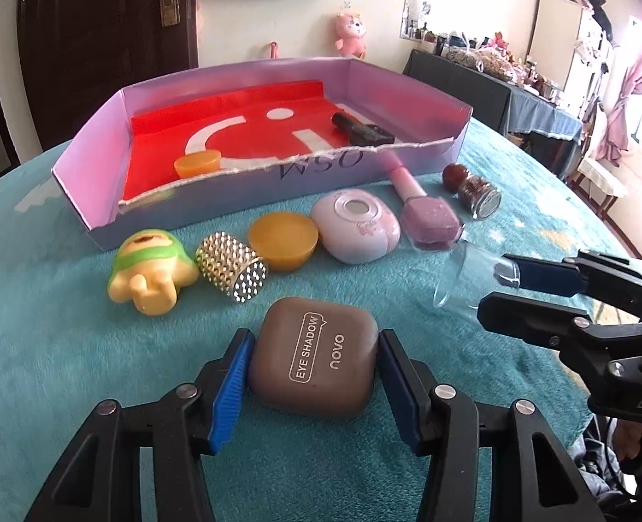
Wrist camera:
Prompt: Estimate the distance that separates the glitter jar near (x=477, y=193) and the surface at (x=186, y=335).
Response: Roughly 8.4 inches in a straight line.

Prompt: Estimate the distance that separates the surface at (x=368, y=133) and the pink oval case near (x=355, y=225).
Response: Roughly 5.3 inches in a straight line.

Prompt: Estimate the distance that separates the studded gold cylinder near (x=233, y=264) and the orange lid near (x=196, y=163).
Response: Roughly 4.3 inches in a straight line.

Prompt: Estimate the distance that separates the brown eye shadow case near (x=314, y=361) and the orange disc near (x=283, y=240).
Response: Roughly 2.7 inches in a straight line.

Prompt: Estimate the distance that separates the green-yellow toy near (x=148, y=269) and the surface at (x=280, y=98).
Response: Roughly 12.0 inches in a straight line.

